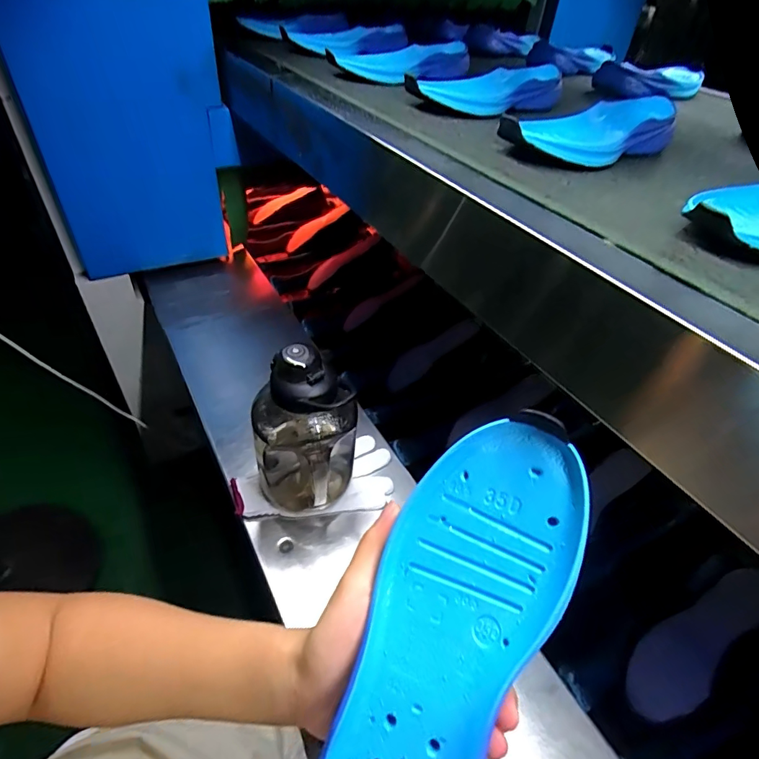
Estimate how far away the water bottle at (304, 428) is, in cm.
56.8
